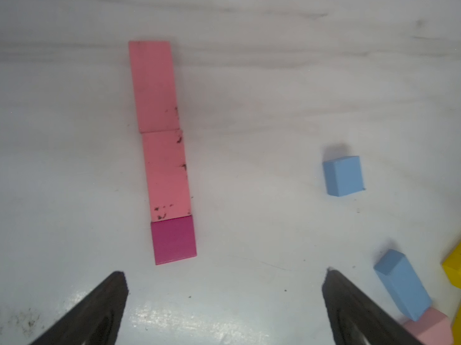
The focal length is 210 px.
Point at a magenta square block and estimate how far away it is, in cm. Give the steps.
Location: (174, 240)
Opposite edges: (153, 243), (195, 236)
Apparent size = √((195 - 153)² + (243 - 236)²) = 43 px
Real size ≈ 3.0 cm
Depth = focal length · real size / apparent size = 210 · 3.0 / 43 = 14.7 cm
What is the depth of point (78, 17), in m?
0.15
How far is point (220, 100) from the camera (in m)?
0.17
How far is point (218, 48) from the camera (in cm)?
17.5
